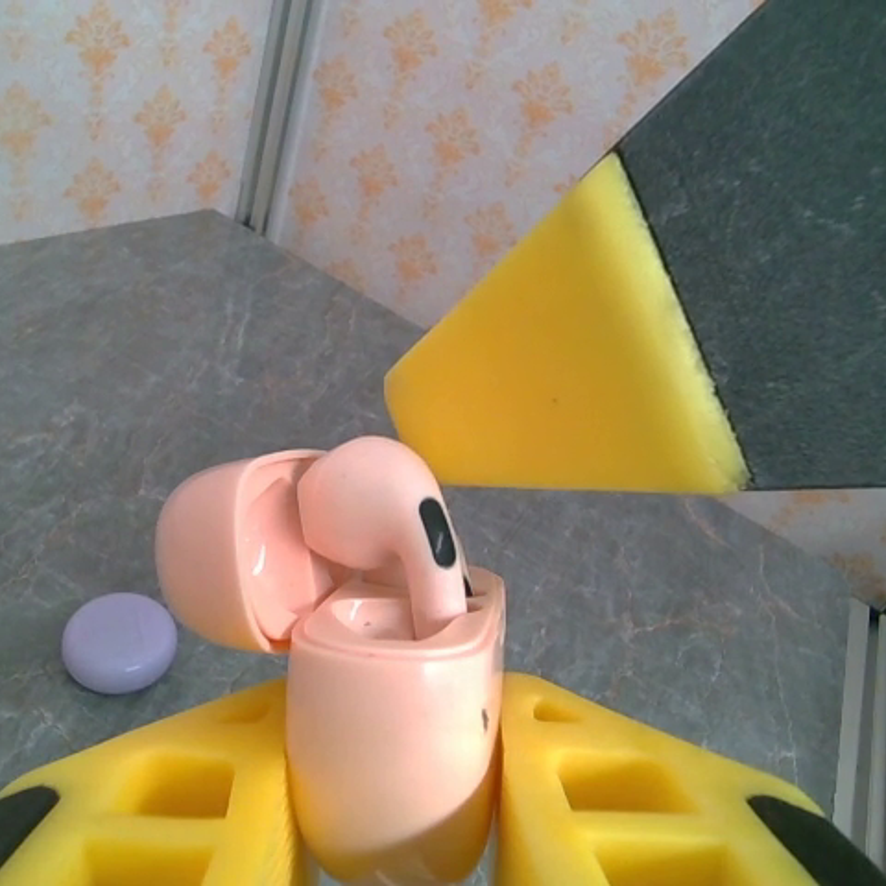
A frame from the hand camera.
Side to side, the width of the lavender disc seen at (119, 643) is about 4.9 cm.
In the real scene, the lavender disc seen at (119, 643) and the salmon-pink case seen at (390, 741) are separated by 28.8 cm, point to point.
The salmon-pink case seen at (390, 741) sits 6.5 cm from the camera.
